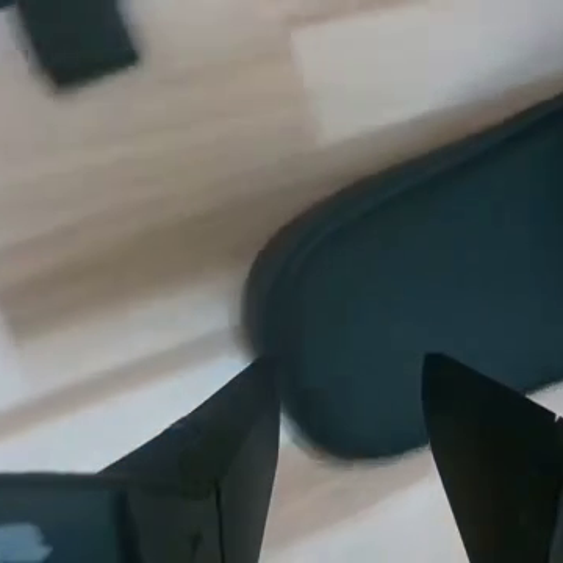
From the hand's current position, the black slide @ [541, 252] is to the right.
To be level with the black slide @ [541, 252], the gripper must still advance 5.4 cm.
The tool-frame vertical offset from the gripper line to the black slide @ [541, 252] comes out to 1.0 cm up.
